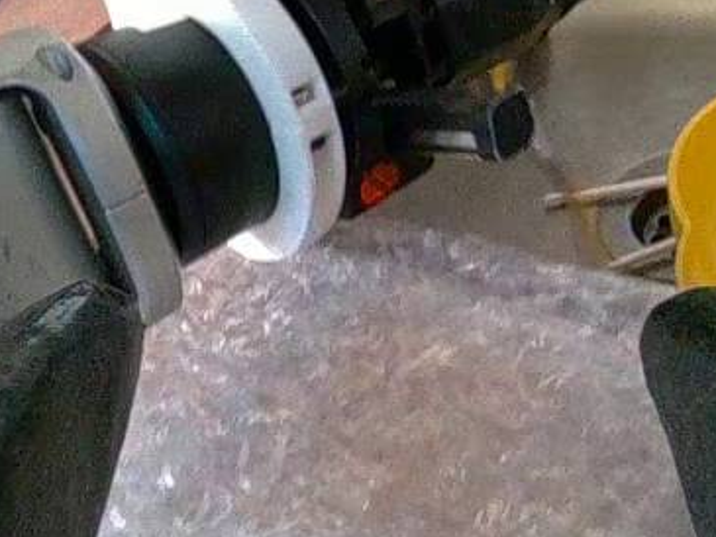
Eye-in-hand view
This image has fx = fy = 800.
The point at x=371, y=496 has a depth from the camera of 13.7 centimeters.
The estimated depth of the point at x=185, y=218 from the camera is 13.2 centimeters.
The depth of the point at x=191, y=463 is 15.6 centimeters.
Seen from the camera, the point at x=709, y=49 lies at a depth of 41.3 centimeters.
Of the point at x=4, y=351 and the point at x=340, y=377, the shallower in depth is the point at x=4, y=351.
